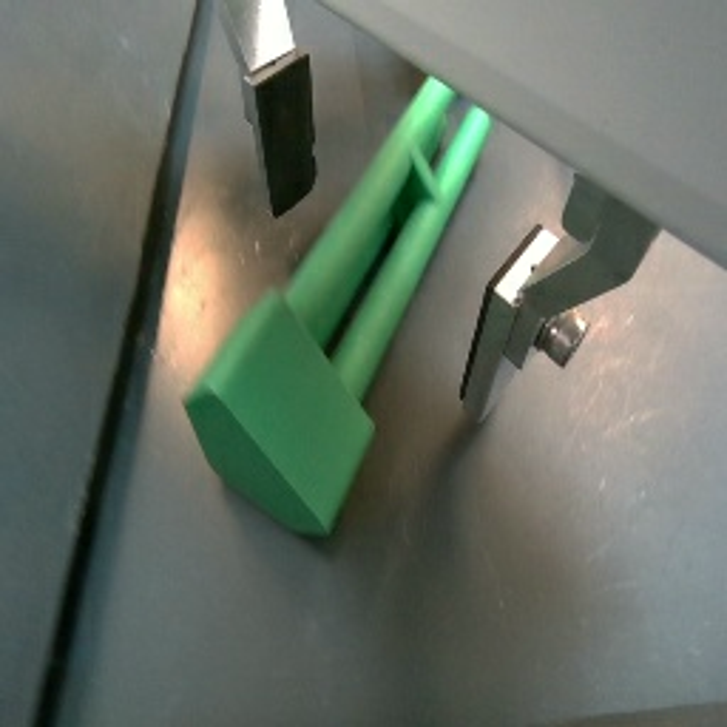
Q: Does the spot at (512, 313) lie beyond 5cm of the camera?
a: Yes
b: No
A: a: Yes
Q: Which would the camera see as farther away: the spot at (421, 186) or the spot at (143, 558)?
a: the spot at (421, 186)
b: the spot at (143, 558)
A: a: the spot at (421, 186)
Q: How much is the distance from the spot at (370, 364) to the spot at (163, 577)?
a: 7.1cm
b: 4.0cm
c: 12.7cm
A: a: 7.1cm
